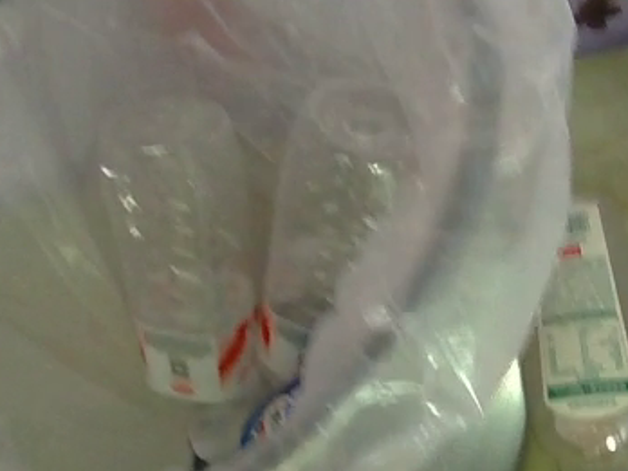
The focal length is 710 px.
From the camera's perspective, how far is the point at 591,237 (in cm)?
37.2

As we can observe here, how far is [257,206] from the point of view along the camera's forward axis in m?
0.38

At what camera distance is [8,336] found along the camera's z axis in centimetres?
32.8

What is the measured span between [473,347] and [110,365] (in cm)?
28.8

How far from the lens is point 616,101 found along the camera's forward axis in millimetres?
489

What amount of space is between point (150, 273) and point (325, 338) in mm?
256

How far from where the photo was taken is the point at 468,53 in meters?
0.16

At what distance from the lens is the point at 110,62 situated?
1.069ft

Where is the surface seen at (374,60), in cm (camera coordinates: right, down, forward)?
(2.3, -6.6, 26.9)

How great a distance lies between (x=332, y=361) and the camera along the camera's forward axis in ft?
0.47

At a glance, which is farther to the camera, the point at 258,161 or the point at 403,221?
the point at 258,161

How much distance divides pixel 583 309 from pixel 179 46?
0.774ft

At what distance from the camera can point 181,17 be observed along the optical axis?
12.46 inches

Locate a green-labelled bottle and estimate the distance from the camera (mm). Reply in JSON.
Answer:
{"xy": [589, 350], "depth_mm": 343}

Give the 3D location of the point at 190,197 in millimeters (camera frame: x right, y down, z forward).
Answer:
(-66, -20, 381)

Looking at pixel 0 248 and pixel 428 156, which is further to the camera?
pixel 0 248

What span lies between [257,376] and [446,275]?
27.4 cm

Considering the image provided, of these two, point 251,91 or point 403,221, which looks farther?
point 251,91
